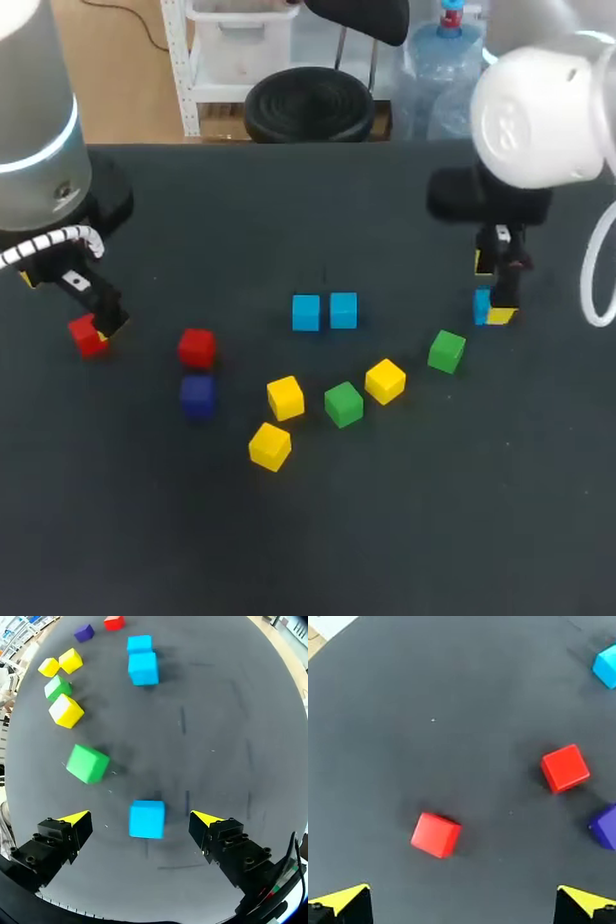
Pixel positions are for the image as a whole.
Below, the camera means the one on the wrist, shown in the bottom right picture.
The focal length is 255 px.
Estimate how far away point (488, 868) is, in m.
0.224
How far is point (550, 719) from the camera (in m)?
0.228
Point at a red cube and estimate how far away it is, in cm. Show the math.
Location: (434, 834)
Opposite edges: (429, 854), (442, 818)
Span in the image = √((442 − 429)² + (854 − 818)²) = 38 px
Actual span ≈ 3.3 cm
Depth = focal length × actual span ÷ span in the image = 255 × 3.3 ÷ 38 = 22.1 cm
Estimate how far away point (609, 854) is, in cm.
20.0
